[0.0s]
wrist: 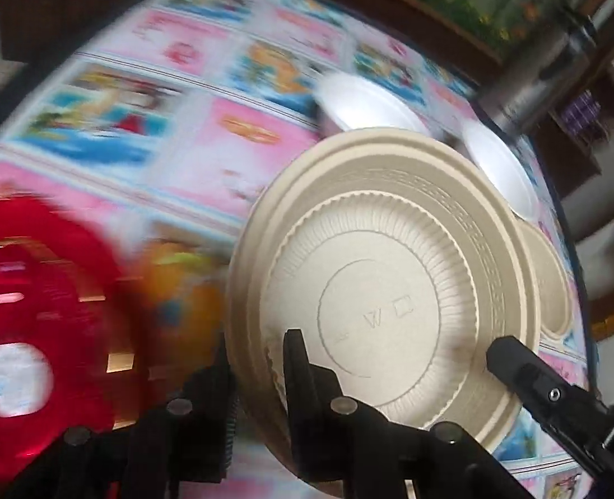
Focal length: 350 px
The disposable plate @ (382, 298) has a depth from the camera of 16.3 cm.
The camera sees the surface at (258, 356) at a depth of 9.7 cm.
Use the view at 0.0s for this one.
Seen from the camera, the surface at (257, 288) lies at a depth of 10.1 cm.
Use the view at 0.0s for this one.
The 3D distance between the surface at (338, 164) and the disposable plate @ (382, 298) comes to 7.1 cm.
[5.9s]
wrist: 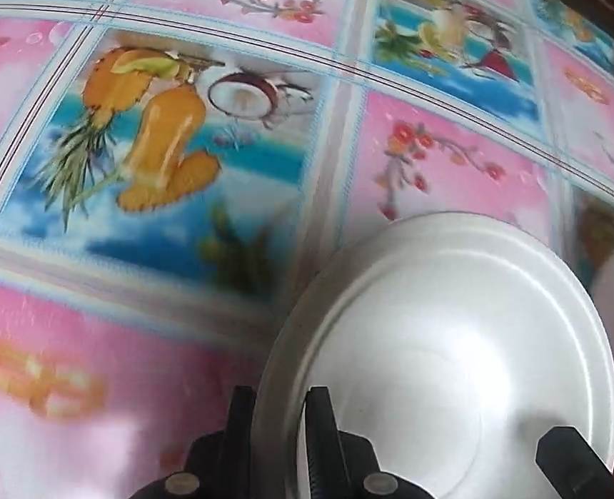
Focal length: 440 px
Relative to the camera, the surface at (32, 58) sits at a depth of 18.7 cm.
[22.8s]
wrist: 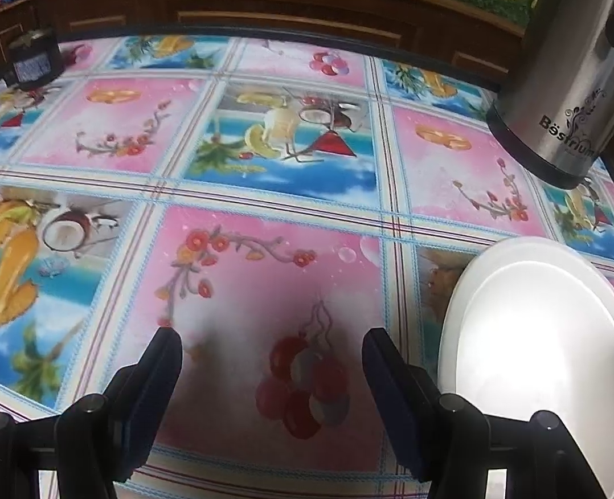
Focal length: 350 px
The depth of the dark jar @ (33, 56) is 22.9 cm.
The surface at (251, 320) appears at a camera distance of 16.0 cm.
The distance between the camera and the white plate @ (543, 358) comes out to 15.4 cm.
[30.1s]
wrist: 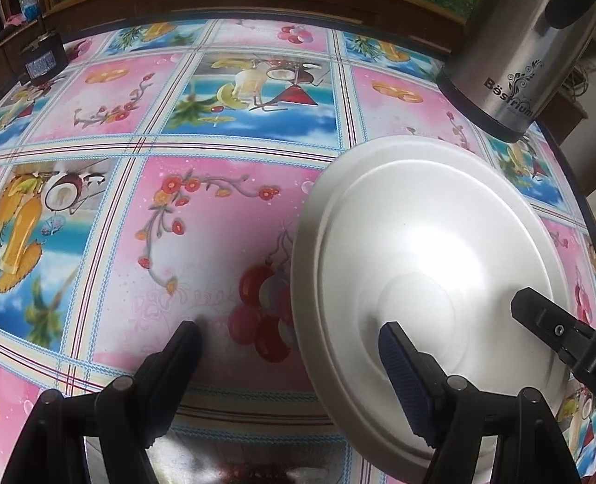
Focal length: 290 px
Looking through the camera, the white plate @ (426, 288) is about 14.1 cm away.
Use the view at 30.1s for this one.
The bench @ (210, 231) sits 14.3 cm from the camera.
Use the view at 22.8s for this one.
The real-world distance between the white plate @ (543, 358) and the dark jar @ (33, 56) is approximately 47.8 cm.
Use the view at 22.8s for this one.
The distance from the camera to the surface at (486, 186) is 24.8 cm.
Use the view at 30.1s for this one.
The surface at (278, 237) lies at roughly 14.7 cm from the camera.
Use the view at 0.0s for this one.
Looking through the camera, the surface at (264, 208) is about 10.7 cm away.
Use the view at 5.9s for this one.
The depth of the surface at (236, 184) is 18.6 cm.
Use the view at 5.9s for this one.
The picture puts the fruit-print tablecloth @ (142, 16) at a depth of 21.1 cm.
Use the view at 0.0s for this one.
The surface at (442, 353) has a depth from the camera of 16.4 cm.
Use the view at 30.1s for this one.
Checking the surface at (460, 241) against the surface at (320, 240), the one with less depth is the surface at (320, 240).
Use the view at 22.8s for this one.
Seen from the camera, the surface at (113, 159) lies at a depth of 20.7 cm.
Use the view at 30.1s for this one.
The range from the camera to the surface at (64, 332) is 10.4 cm.
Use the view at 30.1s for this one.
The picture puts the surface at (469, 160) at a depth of 12.6 cm.
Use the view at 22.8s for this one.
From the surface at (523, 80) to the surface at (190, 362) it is 33.5 cm.
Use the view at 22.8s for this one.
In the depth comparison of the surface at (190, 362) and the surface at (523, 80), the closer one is the surface at (190, 362).
